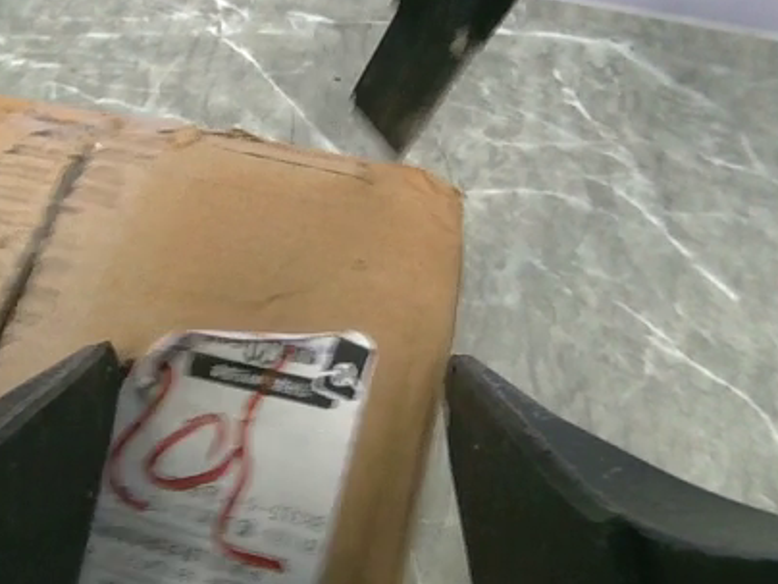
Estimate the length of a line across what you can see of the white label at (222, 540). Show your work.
True size ≈ 4.3 cm
Opposite edges: (98, 512), (323, 563)
Apparent size = √((323 - 98)² + (563 - 512)²) = 231 px
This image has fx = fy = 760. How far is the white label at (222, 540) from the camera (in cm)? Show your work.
Distance from the camera = focal length · true size / apparent size = 760 · 4.3 / 231 = 14.1 cm
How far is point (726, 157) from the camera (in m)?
0.406
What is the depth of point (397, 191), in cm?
17.3
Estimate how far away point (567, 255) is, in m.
0.380
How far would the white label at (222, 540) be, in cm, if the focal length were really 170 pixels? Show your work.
Distance from the camera = focal length · true size / apparent size = 170 · 4.3 / 231 = 3.2 cm
